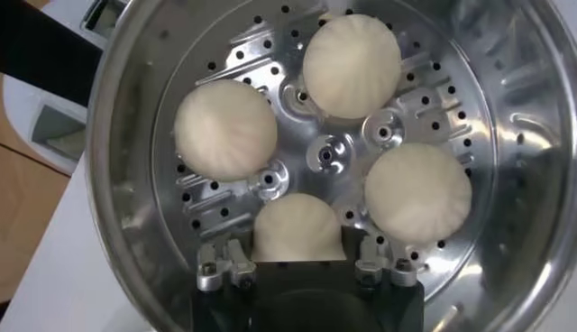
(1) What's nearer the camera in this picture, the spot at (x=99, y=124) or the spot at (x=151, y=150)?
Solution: spot at (x=99, y=124)
